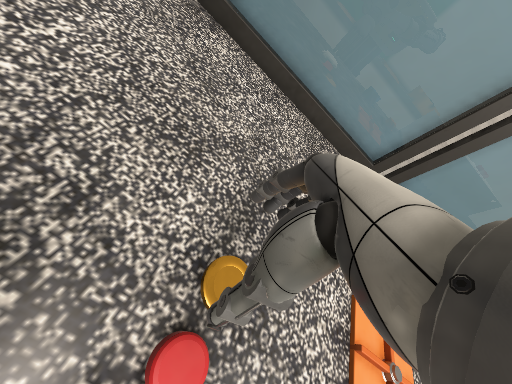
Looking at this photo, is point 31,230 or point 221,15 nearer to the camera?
point 31,230

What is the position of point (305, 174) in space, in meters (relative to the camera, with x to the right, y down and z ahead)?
(0.029, -0.010, 0.122)

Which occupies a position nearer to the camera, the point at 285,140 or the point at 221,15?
the point at 285,140

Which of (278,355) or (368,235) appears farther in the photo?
(278,355)

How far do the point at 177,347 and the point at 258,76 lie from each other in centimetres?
57.7

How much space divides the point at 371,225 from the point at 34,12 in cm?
43.4

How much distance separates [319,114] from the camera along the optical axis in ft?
1.957

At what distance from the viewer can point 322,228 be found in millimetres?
82

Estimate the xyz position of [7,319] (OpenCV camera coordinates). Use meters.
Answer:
(-0.178, 0.091, 0.148)

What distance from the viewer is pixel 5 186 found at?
0.177 metres

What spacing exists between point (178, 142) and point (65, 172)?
134 mm

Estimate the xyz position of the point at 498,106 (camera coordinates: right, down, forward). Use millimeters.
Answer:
(530, -187, 453)

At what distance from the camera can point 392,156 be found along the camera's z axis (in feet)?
1.968

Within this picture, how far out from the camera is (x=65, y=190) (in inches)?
7.87

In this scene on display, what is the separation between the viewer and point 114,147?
0.804 feet

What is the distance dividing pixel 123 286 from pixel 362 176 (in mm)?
222

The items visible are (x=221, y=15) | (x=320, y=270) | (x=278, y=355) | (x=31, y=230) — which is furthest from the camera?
(x=221, y=15)

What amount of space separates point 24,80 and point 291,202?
310mm

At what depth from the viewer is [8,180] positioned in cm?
17.9

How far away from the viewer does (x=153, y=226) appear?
233 millimetres

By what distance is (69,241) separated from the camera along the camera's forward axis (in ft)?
0.609

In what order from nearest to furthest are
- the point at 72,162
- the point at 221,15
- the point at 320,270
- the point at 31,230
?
1. the point at 320,270
2. the point at 31,230
3. the point at 72,162
4. the point at 221,15

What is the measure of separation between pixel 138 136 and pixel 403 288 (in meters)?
0.304
